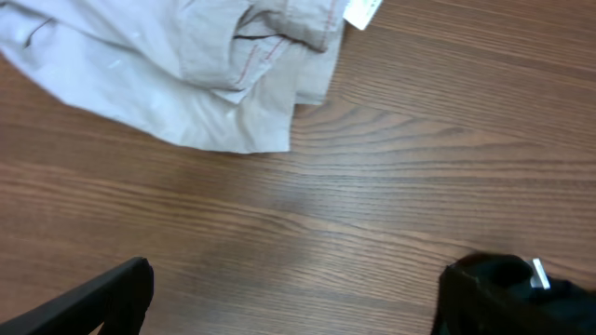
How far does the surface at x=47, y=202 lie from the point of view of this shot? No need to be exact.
29 cm
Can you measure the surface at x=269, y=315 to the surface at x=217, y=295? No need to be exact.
6 cm
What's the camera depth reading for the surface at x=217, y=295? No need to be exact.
30 cm
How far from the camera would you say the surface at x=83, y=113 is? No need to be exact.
30 cm
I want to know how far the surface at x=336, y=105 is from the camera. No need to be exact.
31 cm
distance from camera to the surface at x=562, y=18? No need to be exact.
34 cm
